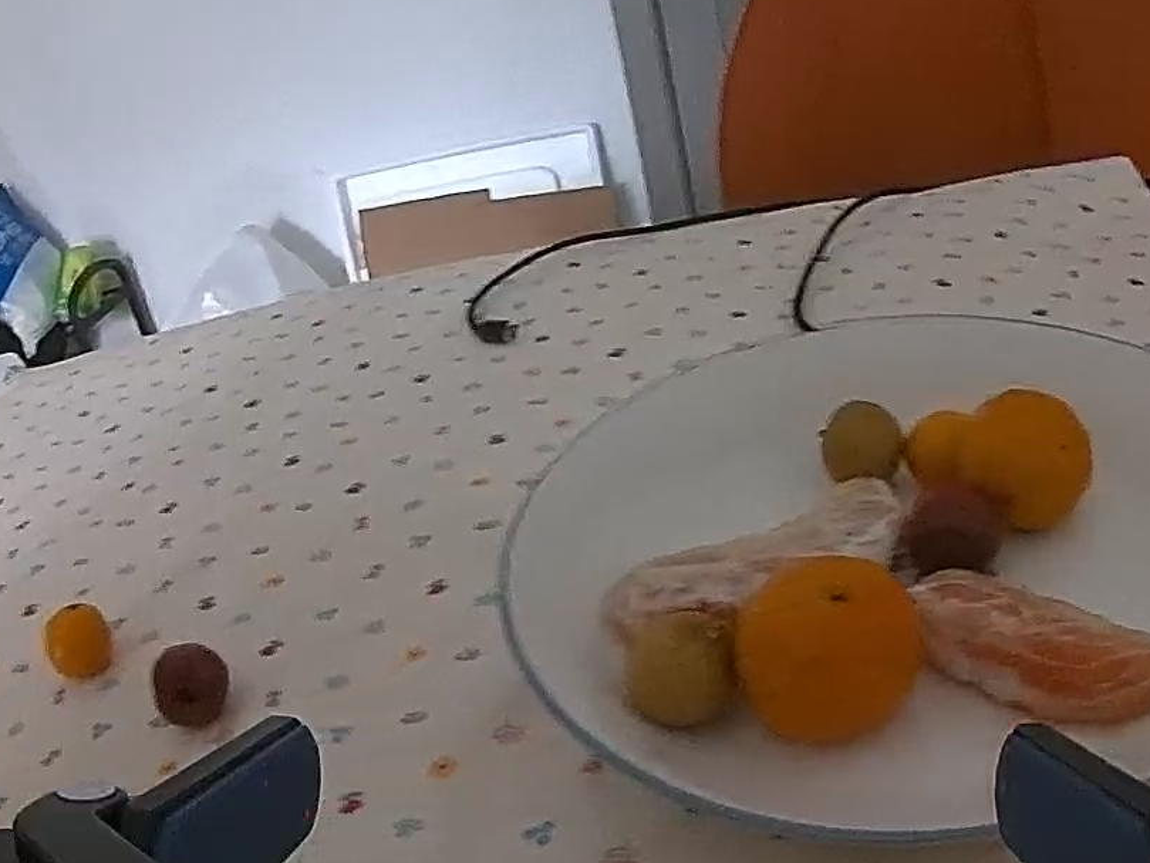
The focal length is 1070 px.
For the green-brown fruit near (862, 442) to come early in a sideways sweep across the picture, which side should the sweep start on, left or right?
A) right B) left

A) right

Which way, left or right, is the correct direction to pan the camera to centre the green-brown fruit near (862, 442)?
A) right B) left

A) right

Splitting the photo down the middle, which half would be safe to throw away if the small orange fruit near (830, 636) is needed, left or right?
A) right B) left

B) left

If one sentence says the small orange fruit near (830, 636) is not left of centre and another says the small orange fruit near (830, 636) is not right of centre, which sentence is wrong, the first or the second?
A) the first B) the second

B) the second

